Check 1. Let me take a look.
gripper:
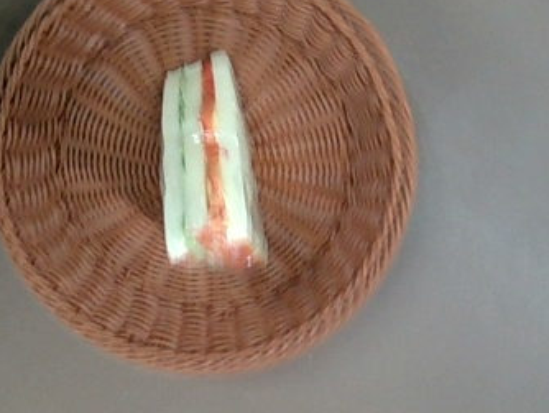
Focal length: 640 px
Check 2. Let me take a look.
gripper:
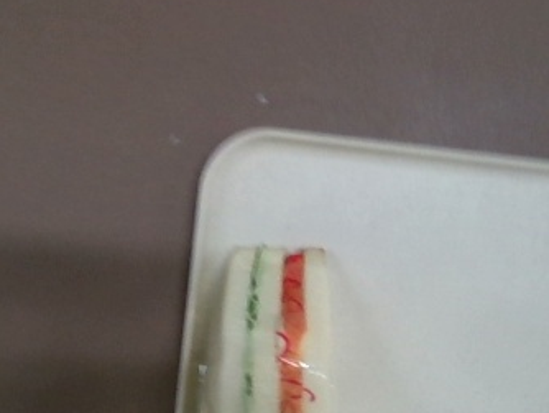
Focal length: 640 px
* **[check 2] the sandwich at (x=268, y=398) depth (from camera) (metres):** 0.267
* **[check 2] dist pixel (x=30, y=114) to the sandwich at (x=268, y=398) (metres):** 0.192
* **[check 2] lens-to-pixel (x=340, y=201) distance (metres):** 0.337
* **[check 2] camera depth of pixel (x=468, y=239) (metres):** 0.341
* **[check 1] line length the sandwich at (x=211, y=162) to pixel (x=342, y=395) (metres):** 0.245
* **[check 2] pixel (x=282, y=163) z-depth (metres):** 0.336
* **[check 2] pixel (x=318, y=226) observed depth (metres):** 0.336
